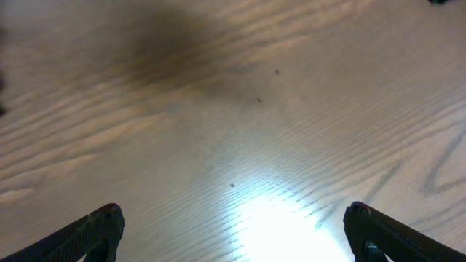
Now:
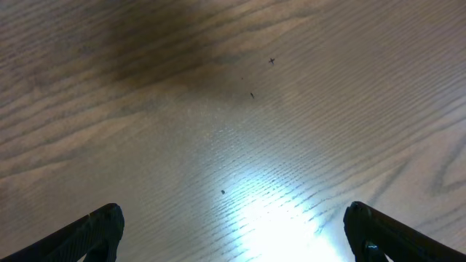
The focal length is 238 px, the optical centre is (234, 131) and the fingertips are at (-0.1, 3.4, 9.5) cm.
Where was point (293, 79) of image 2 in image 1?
[296, 87]
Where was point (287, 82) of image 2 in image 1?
[291, 90]
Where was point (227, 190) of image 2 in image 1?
[236, 184]
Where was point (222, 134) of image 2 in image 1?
[232, 134]
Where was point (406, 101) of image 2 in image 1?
[397, 109]
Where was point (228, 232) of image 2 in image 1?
[235, 223]
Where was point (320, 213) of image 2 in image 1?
[320, 208]
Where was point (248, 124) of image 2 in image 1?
[255, 125]
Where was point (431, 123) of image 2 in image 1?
[421, 129]
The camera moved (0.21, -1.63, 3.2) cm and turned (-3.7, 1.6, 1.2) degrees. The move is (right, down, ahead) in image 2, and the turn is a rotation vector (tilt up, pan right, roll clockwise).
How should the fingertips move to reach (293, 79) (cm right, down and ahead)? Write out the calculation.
Match in image 1: (296, 87)
Lens distortion: small
Without the rotation = (296, 87) rotated by (3.7, -1.6, -1.2) degrees = (289, 70)
Parallax in y = 70 - 79 = -9 px, too small to triangulate
Depth by eye: about 23.3 cm
Right of the camera = (x - centre x) * depth / focal length = (293 - 234) * 23.3 / 238 = 5.8 cm
Down from the camera = (y - centre y) * depth / focal length = (79 - 131) * 23.3 / 238 = -5.1 cm
From the fingertips = (right, down, depth) - fingertips = (5.8, -5.1, 23.3) - (-0.1, 3.4, 9.5) = (5.9, -8.5, 13.8) cm
Would the fingertips close on that exact spot? no
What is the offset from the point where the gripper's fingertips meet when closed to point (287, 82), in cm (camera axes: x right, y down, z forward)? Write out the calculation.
Match in image 1: (291, 90)
Lens distortion: small
Without the rotation = (291, 90) rotated by (3.7, -1.6, -1.2) degrees = (284, 73)
Parallax in y = 73 - 82 = -9 px, too small to triangulate
Depth by eye: about 23.2 cm
Right of the camera = (x - centre x) * depth / focal length = (287 - 234) * 23.2 / 238 = 5.2 cm
Down from the camera = (y - centre y) * depth / focal length = (82 - 131) * 23.2 / 238 = -4.8 cm
From the fingertips = (right, down, depth) - fingertips = (5.2, -4.8, 23.2) - (-0.1, 3.4, 9.5) = (5.3, -8.2, 13.7) cm
Would the fingertips close on that exact spot? no
